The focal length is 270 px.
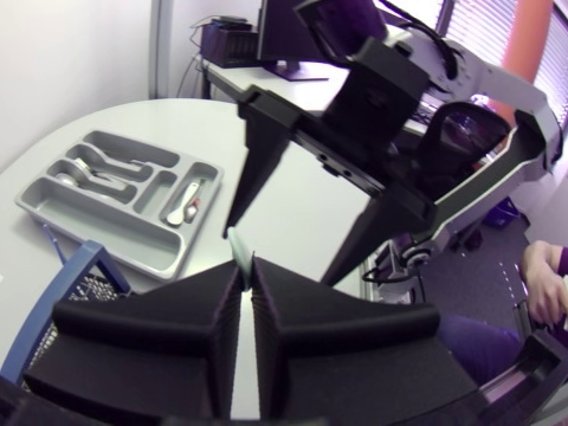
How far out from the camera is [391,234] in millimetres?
157

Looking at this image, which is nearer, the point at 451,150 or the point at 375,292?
the point at 375,292

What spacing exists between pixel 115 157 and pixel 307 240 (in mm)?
475

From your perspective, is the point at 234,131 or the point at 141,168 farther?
the point at 234,131

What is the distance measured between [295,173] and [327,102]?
60.3 centimetres

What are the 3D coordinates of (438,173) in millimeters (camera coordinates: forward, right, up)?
(1021, 678, 156)

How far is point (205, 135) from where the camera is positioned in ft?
2.250

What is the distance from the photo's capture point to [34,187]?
13.88 inches

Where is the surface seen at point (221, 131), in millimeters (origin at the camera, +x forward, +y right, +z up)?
(717, -173, 229)

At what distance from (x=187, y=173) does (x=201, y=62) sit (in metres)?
0.992

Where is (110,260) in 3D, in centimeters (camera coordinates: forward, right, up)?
(19.2, -14.6, -4.4)

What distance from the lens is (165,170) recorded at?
486 millimetres

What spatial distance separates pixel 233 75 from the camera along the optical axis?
3.603 feet

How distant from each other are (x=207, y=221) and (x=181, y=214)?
0.166 feet

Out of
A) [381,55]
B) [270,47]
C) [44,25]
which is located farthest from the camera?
[270,47]

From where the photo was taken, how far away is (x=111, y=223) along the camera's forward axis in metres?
0.411

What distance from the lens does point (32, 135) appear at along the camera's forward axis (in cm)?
48.4

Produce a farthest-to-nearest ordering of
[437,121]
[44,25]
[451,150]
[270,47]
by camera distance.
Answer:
[451,150] > [270,47] > [437,121] > [44,25]

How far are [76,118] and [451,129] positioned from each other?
1905 mm

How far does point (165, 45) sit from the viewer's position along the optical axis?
68.6cm

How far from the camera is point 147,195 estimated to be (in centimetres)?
45.0

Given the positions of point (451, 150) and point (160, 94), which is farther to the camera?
point (451, 150)

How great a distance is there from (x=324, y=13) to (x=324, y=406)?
217 mm
